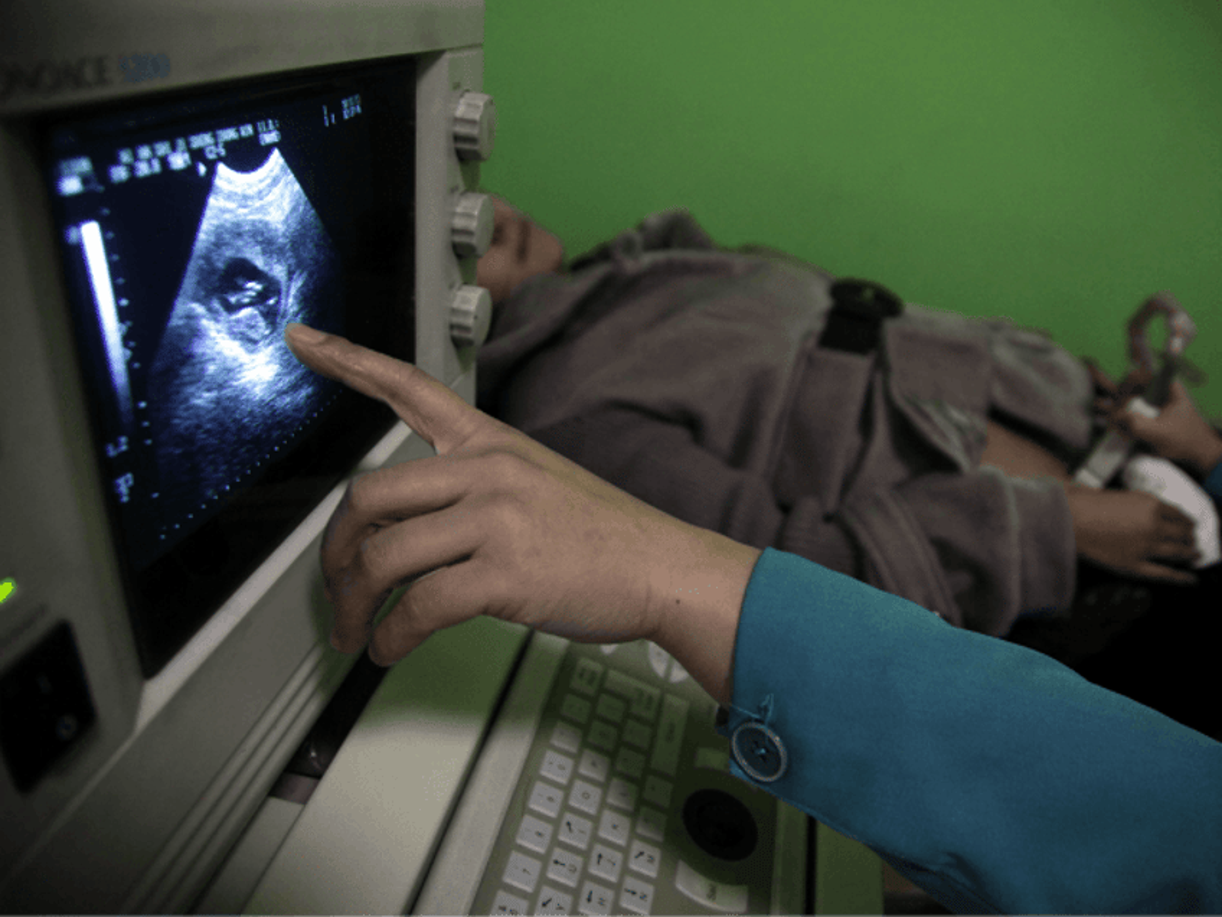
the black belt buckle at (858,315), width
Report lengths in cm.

About 7 centimeters, judging by the image.

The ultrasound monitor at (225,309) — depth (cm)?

About 27 centimeters.

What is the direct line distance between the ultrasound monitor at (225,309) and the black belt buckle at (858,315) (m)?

Somewhere around 0.57 meters.

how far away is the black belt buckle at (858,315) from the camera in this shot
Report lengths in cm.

Around 72 centimeters.

